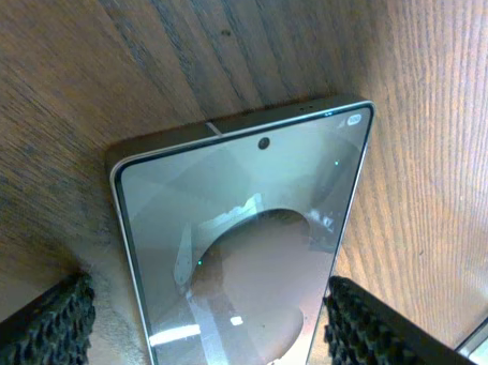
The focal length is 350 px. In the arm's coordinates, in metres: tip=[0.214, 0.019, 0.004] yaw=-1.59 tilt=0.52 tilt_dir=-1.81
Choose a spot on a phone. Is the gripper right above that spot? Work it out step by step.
Phone: at (233, 186)
Where the gripper would land: (193, 265)
Error right in the image ≈ 0.013 m
Error up in the image ≈ 0.025 m
Image right, in the arm's axes = (cos(yaw), sin(yaw)) = (cos(-1.59), sin(-1.59)) = (-0.019, -1.000)
Image up, in the arm's axes = (-sin(yaw), cos(yaw)) = (1.000, -0.019)
Move = error right × image right + error up × image up = 0.013 × (-0.019, -1.000) + 0.025 × (1.000, -0.019) = (0.025, -0.013) m
New position = tip + move = (0.214, 0.019) + (0.025, -0.013) = (0.239, 0.006) m
Length of the move = √(0.025² + (-0.013)²) = 0.028 m
Lined up (within 0.02 m)? 0.028 ≥ 0.02, so no
